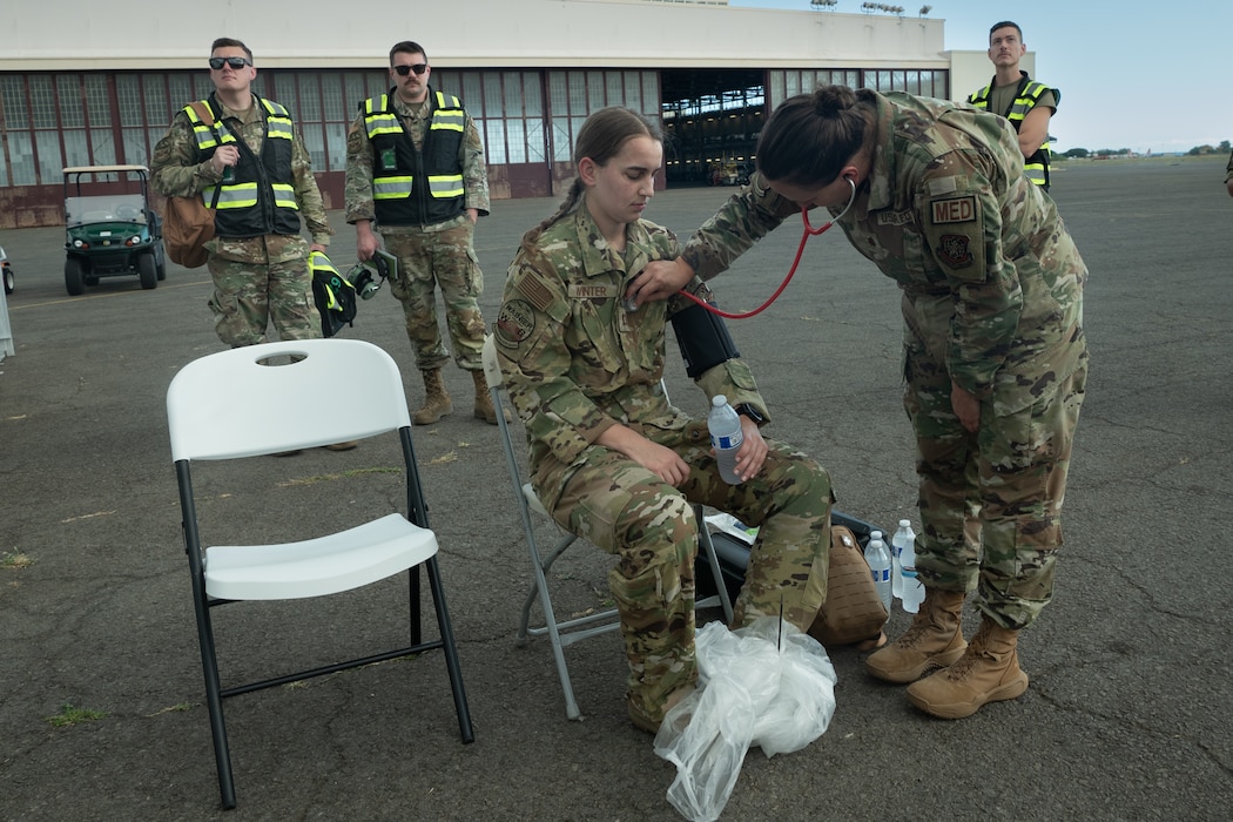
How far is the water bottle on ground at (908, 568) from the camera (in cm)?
372.9
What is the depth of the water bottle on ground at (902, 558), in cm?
380.5
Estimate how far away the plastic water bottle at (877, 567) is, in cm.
363.5
